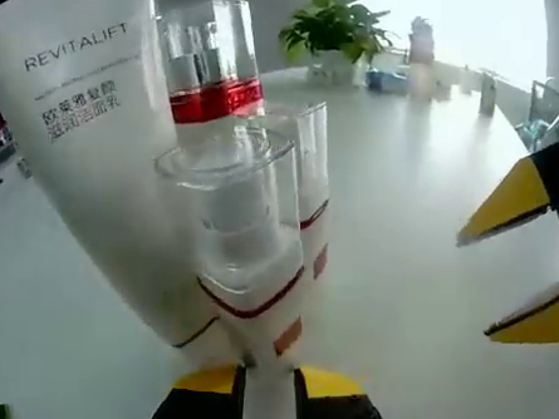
How far is point (325, 80) from me, looking through this camera? -> roughly 80.7cm
How far is point (240, 321) from me, looking through this camera? -> roughly 7.6cm
How far is point (279, 127) from me, looking through this camera? -> roughly 8.7cm
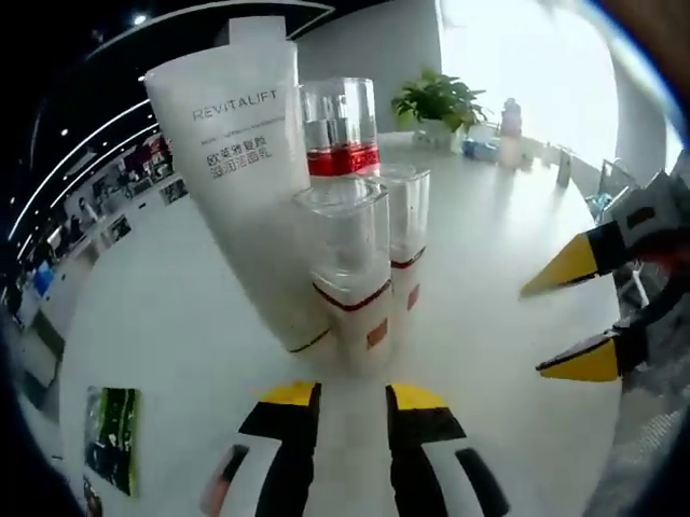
How far is point (244, 284) from me, looking through this camera? -> roughly 9.7cm
How far is point (275, 350) from me, looking through this camera? -> roughly 16.7cm
How far is point (250, 252) from me, looking through this camera? -> roughly 8.3cm
